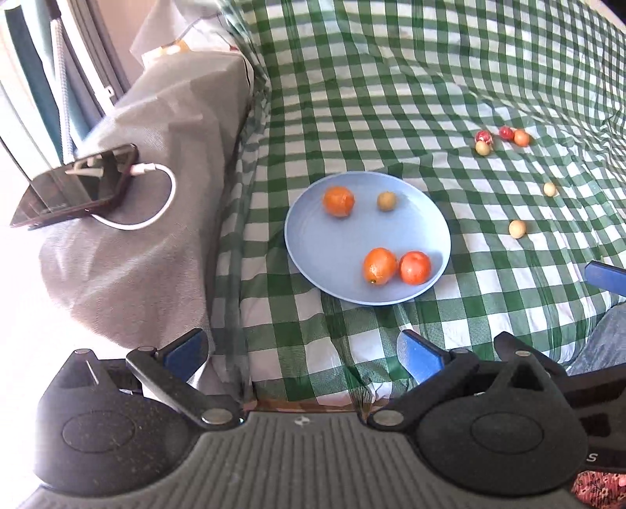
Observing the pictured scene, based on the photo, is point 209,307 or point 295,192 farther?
point 295,192

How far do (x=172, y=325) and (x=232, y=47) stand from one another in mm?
502

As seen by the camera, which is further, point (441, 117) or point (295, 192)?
point (441, 117)

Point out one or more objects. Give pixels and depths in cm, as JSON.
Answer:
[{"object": "grey covered block", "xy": [160, 261], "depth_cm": 20.7}, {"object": "phone", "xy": [74, 184], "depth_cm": 19.8}, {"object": "blue plate", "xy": [337, 251], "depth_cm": 33.4}]

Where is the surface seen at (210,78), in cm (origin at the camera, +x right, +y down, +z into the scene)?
(-13.5, -26.2, 34.2)

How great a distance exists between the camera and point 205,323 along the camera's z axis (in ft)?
0.741

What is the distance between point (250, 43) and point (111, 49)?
0.578 meters

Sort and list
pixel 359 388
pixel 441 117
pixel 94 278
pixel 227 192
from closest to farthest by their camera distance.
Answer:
pixel 94 278 < pixel 359 388 < pixel 227 192 < pixel 441 117

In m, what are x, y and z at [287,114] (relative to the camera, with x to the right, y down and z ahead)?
(-0.034, -0.284, 0.518)

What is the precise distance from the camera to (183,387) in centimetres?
7.1

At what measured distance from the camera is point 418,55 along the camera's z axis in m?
0.500

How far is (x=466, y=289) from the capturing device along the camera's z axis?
0.991 ft

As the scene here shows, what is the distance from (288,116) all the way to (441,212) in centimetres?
34.1

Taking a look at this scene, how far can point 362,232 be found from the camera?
0.349m

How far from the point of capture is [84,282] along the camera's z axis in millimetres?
169

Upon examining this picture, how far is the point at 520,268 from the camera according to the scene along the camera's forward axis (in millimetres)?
305

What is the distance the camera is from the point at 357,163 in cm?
42.7

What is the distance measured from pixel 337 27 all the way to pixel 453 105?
0.992ft
